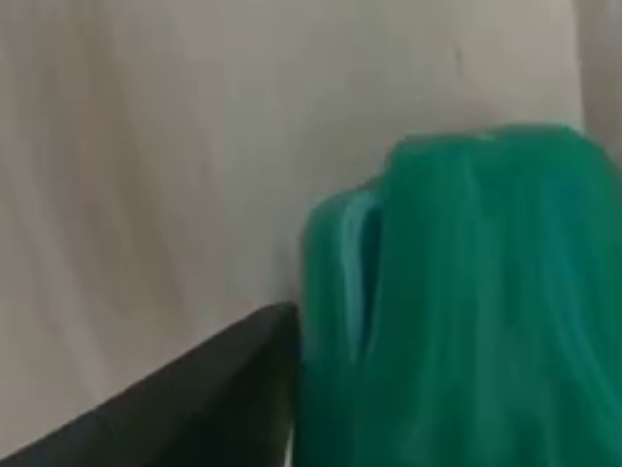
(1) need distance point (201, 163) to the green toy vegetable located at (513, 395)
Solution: Close to 4.4 cm.
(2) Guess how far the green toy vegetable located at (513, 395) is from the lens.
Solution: It's about 7.9 cm away.
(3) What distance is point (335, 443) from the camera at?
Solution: It's about 8.6 cm away.
